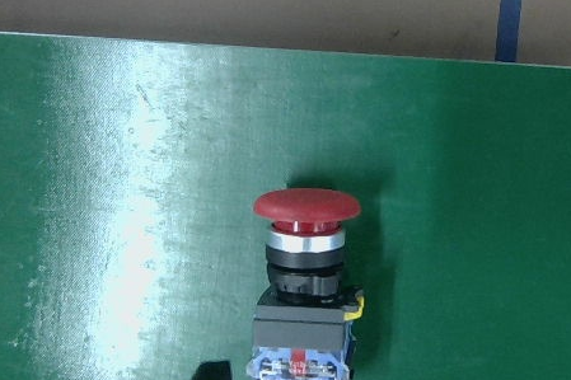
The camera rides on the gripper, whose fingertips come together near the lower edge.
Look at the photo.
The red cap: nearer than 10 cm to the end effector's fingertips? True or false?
True
